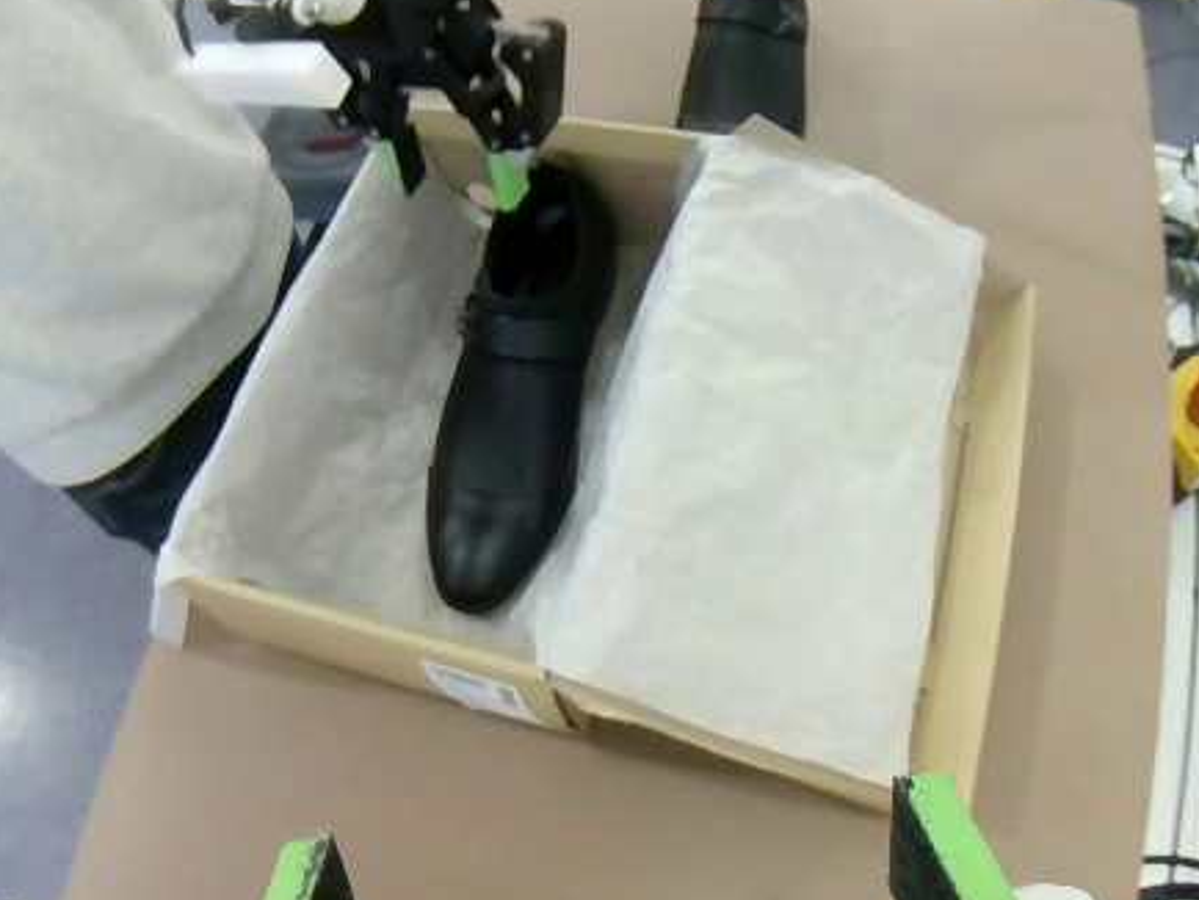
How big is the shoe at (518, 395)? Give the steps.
True size ≈ 28.0 cm
Opposite edges: (472, 611), (568, 171)
Apparent size = √((568 − 472)² + (611 − 171)²) = 450 px
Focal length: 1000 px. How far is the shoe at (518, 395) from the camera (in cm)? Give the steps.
Depth = focal length × true size / apparent size = 1000 × 28.0 / 450 = 62.2 cm
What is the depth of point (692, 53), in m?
0.679
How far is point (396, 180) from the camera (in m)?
0.590
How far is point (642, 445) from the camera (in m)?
0.491
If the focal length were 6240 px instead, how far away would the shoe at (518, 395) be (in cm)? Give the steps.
Depth = focal length × true size / apparent size = 6240 × 28.0 / 450 = 388.3 cm
